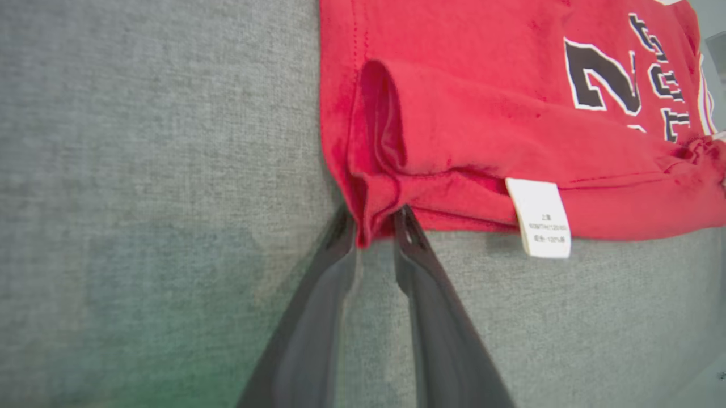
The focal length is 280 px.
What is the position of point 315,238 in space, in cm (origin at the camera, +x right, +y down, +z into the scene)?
(-1.5, 1.4, 9.0)

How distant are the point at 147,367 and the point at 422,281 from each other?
0.251 ft

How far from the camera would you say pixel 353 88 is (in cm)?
9.8

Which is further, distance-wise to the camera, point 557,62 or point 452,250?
point 557,62

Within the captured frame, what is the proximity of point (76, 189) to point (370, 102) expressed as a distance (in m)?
0.09

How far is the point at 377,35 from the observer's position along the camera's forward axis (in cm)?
10.5

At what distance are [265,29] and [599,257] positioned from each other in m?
0.20

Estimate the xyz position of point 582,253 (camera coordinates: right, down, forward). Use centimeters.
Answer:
(11.5, 3.1, 14.3)

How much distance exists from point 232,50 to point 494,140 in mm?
98

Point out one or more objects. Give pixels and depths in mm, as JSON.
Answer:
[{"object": "small white care label", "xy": [539, 219], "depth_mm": 108}]

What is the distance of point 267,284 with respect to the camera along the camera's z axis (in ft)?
0.28

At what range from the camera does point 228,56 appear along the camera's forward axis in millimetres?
85

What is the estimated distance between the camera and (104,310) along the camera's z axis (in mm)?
68

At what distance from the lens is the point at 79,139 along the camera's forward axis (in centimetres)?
6.9

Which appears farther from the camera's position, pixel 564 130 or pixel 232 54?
pixel 564 130

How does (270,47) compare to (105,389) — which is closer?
(105,389)

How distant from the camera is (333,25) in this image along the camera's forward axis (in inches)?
3.88

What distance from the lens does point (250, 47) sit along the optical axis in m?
0.09
